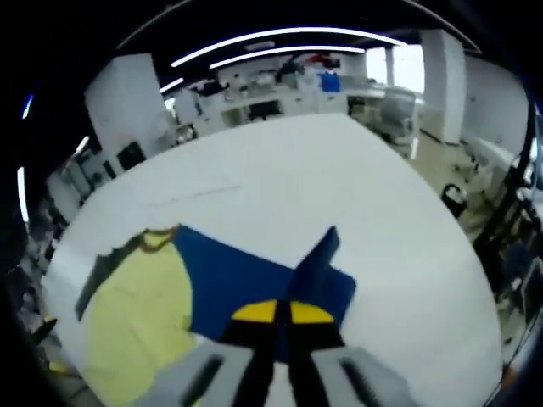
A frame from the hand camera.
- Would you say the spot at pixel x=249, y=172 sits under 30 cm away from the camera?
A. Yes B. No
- B
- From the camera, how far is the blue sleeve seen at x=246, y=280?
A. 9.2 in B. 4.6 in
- A
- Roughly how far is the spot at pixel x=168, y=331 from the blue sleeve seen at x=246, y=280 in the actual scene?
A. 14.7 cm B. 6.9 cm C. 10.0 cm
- A
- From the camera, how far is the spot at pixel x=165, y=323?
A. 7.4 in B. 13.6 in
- A
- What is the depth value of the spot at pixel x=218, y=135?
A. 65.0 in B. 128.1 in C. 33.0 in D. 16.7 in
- C
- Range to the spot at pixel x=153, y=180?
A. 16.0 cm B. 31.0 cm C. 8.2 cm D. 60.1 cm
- D
